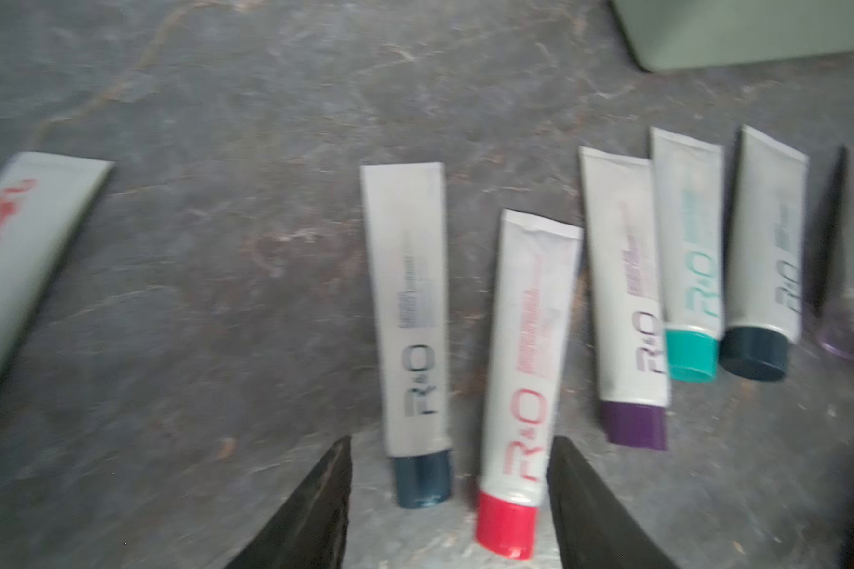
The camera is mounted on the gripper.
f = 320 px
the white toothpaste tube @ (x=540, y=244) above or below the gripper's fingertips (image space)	Above
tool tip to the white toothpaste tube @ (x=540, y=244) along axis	4.5 in
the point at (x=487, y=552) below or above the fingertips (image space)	Below
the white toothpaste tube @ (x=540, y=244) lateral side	Right
